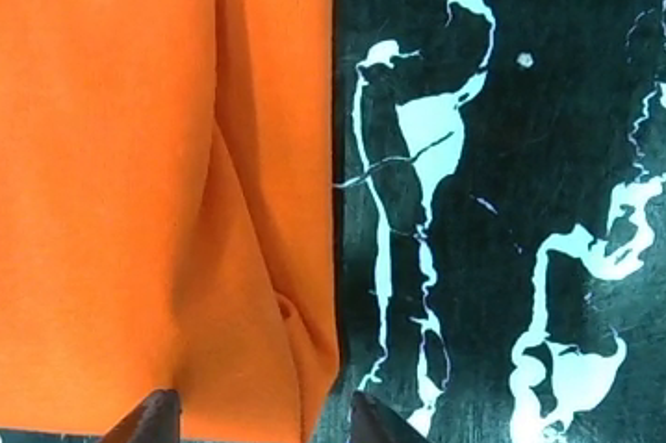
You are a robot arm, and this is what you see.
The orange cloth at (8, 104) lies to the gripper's left.
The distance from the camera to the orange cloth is 152 millimetres.
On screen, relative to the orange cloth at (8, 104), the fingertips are lower.
